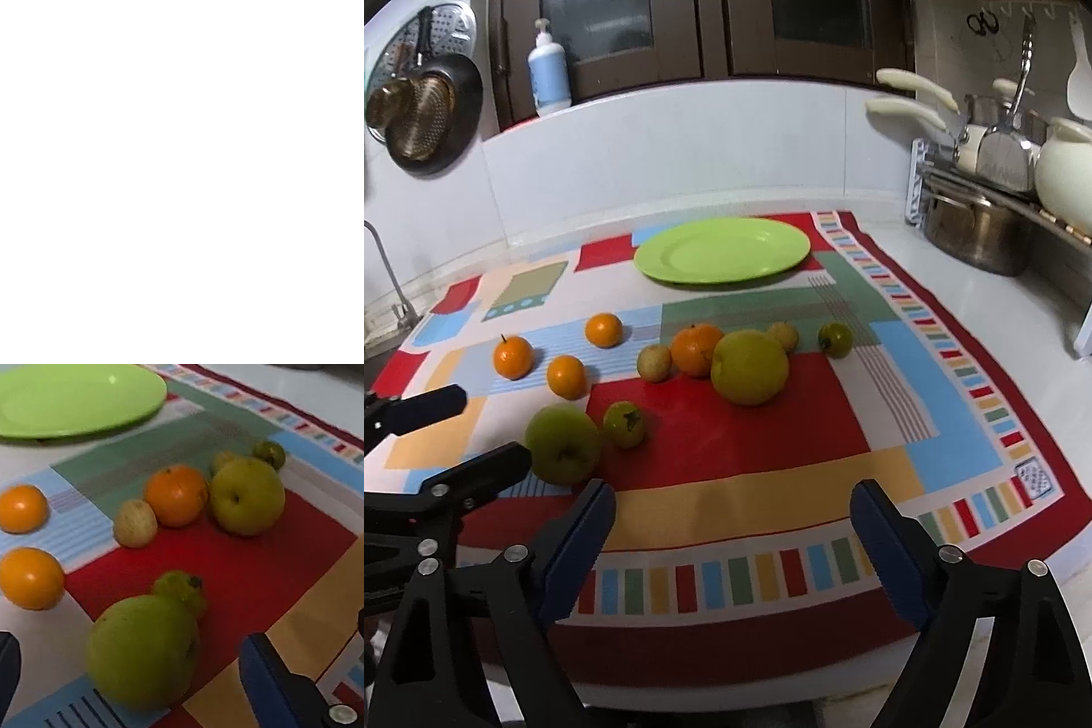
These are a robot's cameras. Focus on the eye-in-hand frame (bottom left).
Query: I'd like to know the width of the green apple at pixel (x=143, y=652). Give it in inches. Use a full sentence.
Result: The real-world width of the green apple at pixel (x=143, y=652) is close to 1.7 in.
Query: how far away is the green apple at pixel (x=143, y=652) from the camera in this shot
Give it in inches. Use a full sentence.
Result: Seen from the camera, the green apple at pixel (x=143, y=652) lies at a depth of 5.4 in.
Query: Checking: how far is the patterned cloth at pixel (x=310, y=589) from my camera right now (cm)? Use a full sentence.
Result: Measured from the camera, the patterned cloth at pixel (x=310, y=589) is 21.3 cm away.
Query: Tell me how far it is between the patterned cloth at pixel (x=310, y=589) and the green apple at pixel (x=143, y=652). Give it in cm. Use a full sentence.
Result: The real-world distance between the patterned cloth at pixel (x=310, y=589) and the green apple at pixel (x=143, y=652) is approximately 12.9 cm.
